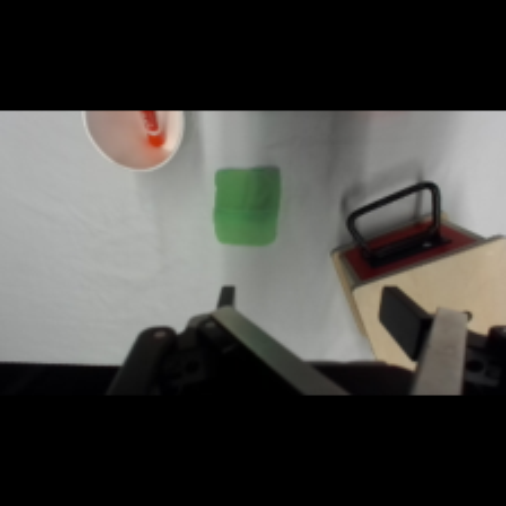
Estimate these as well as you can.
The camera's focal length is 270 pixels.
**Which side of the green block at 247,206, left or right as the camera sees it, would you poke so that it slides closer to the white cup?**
Right.

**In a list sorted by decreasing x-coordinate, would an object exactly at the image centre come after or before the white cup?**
Before.

